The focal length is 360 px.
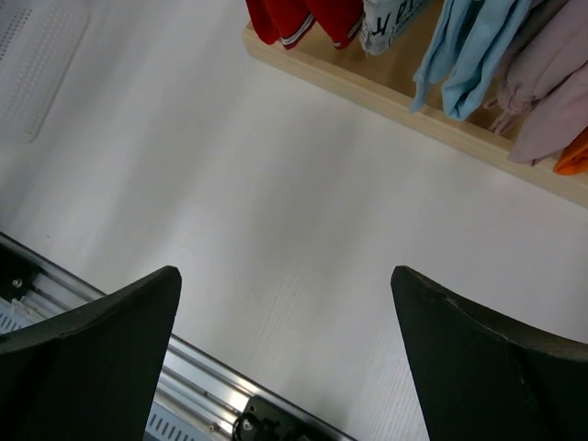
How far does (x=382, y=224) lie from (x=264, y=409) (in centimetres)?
29.7

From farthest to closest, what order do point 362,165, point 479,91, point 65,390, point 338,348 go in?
point 362,165, point 338,348, point 479,91, point 65,390

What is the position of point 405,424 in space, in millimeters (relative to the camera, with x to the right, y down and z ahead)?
(141, 254, 451)

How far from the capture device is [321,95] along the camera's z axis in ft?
1.845

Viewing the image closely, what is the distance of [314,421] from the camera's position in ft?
1.535

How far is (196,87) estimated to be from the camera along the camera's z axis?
1.991 feet

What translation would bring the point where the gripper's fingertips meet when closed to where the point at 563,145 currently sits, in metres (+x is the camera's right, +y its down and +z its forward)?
(0.199, -0.077, 0.109)

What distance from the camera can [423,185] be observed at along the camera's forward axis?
19.95 inches

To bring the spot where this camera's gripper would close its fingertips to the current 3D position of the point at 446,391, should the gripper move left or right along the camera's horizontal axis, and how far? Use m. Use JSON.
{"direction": "right", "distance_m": 0.046}

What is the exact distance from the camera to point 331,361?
48.2 centimetres

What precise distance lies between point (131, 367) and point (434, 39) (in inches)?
12.60

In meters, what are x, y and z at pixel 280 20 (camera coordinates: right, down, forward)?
(-0.015, -0.227, 0.400)

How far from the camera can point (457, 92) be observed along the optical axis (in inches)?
11.69

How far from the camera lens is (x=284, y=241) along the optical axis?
52.6cm

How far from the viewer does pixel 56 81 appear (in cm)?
64.3

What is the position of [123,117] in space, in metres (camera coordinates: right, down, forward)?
(-0.297, -0.186, 0.622)

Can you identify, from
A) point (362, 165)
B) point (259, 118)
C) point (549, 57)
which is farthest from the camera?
point (259, 118)

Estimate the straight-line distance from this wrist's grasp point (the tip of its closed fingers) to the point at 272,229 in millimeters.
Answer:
385

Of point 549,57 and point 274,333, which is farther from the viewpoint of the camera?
point 274,333

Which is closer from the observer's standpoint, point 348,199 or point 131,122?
point 348,199

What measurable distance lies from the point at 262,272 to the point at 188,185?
0.611 ft

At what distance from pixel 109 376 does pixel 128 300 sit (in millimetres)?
20

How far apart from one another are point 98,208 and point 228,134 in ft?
0.818

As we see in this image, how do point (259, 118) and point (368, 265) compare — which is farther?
point (259, 118)

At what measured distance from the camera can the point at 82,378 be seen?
8.0 centimetres

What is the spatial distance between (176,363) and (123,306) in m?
0.468

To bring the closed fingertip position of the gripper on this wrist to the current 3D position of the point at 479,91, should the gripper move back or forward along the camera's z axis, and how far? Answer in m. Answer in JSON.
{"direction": "forward", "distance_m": 0.128}
